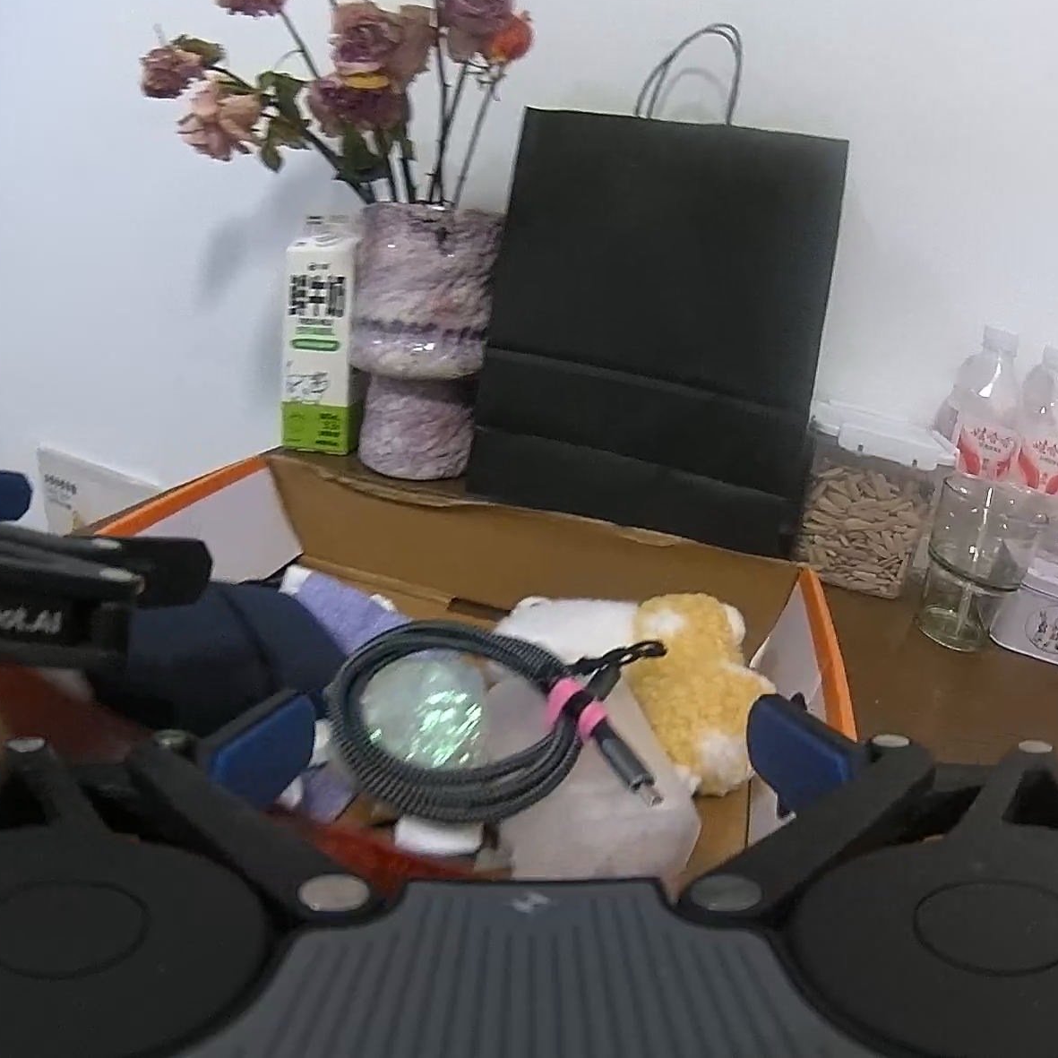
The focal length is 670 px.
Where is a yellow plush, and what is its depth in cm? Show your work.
Position in the image: (698, 692)
Edges: (645, 717), (746, 667)
Size in pixels = √((746 − 645)² + (717 − 667)²) = 113 px
Physical size ≈ 4.6 cm
Depth = focal length × physical size / size in pixels = 670 × 4.6 / 113 = 27.3 cm
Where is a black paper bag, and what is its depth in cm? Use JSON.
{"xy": [663, 267], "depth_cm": 44.3}
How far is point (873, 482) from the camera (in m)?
0.437
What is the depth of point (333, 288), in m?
0.565
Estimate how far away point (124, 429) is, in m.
0.893
